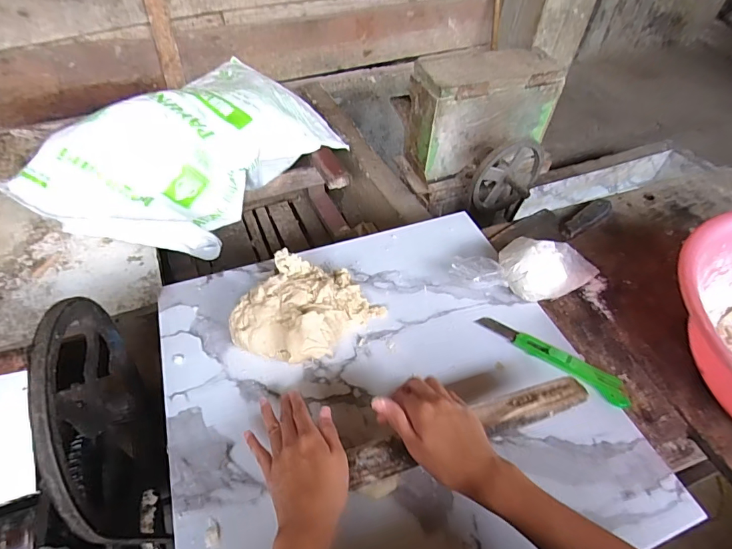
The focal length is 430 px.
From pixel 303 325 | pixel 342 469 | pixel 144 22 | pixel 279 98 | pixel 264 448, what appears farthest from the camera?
pixel 144 22

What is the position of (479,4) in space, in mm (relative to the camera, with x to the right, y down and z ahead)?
(452, -1072, 1692)

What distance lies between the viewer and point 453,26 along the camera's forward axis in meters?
1.717

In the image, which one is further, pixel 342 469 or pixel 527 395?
pixel 527 395

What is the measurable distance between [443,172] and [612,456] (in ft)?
2.474

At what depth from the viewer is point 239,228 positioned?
1230 millimetres

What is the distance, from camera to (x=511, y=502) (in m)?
0.337

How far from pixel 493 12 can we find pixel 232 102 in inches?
50.34

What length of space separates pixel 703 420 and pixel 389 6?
5.189ft

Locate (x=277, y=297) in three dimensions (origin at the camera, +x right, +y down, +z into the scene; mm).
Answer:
(-109, 28, 530)

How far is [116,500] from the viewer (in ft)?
1.552

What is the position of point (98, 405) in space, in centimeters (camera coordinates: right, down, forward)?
(-29.1, 14.3, 47.0)

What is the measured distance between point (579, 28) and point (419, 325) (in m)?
1.676

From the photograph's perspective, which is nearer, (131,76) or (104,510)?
(104,510)

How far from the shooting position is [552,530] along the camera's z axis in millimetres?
322

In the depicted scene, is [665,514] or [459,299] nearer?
[665,514]

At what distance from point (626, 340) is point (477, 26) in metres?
1.622

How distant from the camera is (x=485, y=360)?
53.9 centimetres

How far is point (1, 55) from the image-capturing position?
1.144 meters

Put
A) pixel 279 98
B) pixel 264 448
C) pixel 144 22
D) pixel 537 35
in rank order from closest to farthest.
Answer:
pixel 264 448 < pixel 279 98 < pixel 144 22 < pixel 537 35

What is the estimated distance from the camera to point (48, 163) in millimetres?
879

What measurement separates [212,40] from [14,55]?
51.5 cm

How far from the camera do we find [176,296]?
60.2 cm
